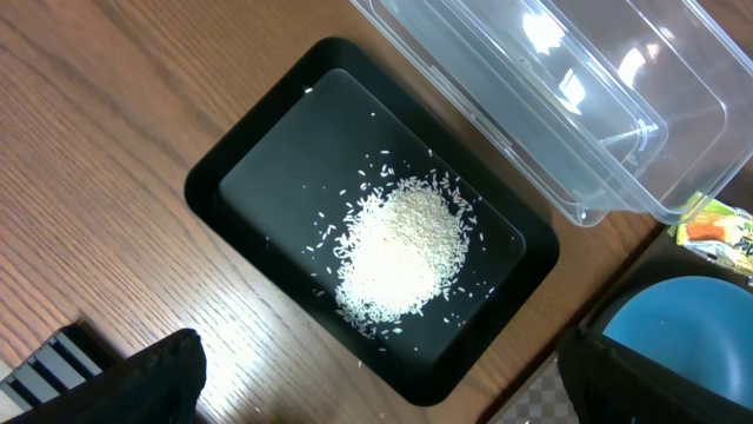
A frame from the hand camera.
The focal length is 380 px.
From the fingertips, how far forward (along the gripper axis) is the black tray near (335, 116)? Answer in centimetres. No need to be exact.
28 centimetres from the fingertips.
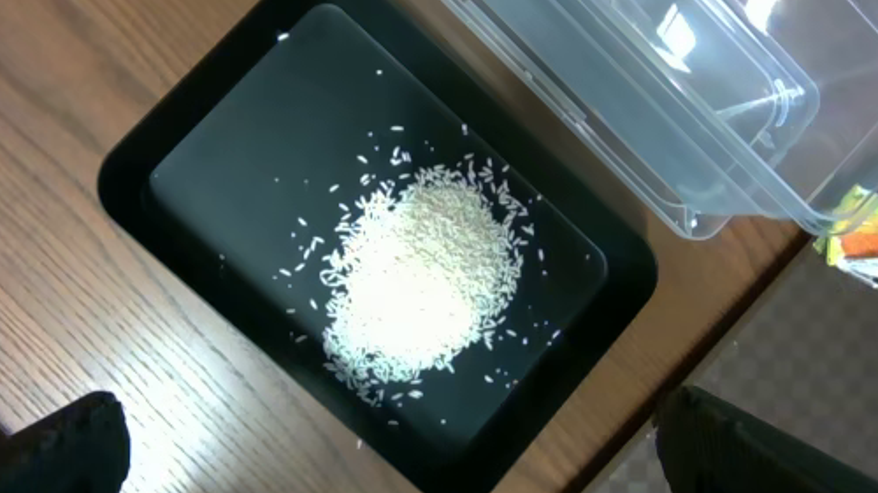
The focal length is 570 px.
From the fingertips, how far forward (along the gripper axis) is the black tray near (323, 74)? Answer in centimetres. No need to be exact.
28 centimetres from the fingertips.
